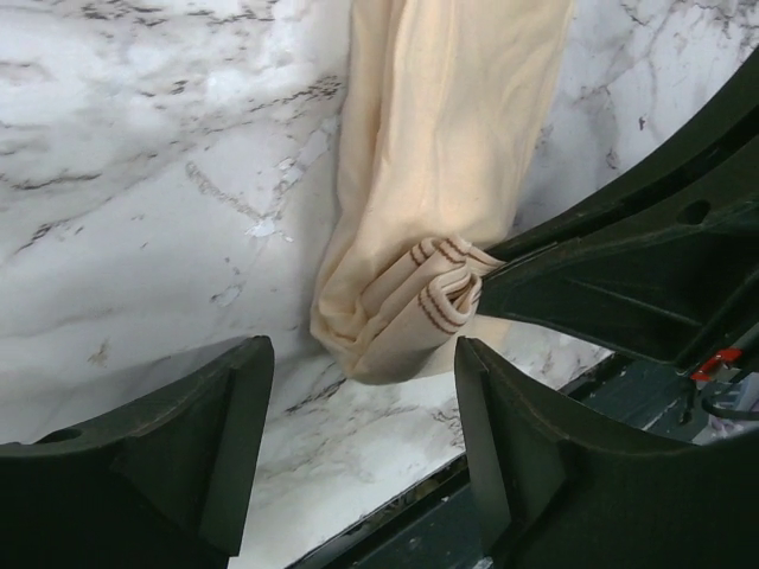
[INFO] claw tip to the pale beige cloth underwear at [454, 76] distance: 9.3cm.
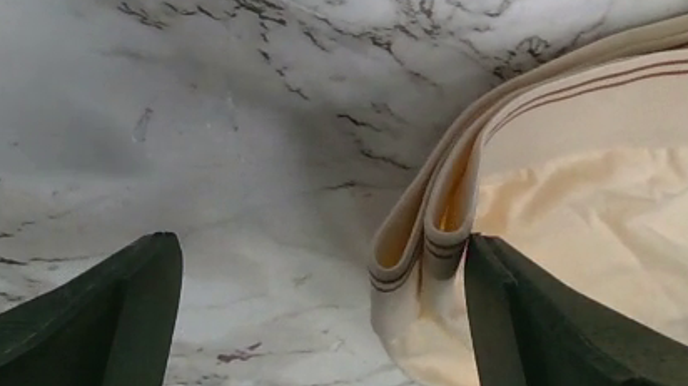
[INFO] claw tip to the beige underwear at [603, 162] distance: 9.9cm.
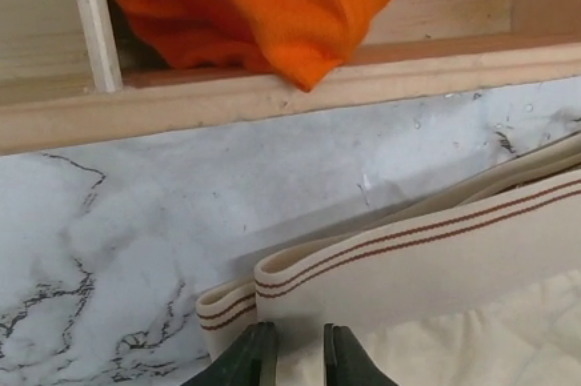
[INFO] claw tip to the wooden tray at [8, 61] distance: 9.5cm.
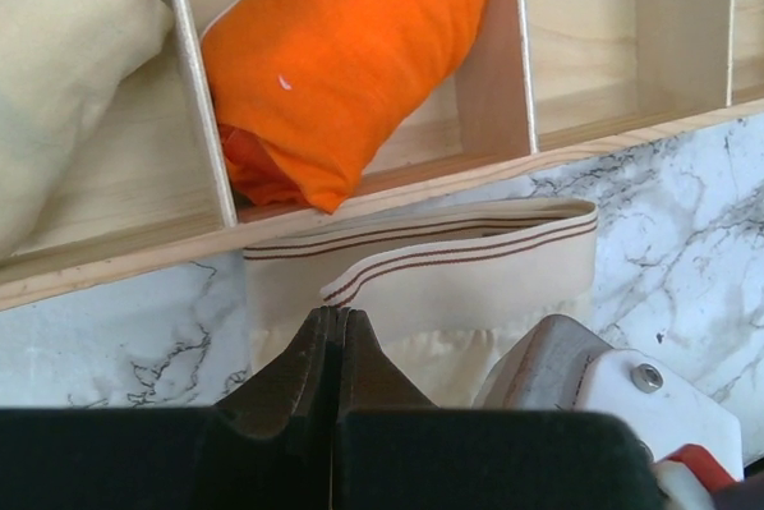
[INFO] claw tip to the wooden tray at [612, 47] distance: 20.1cm.
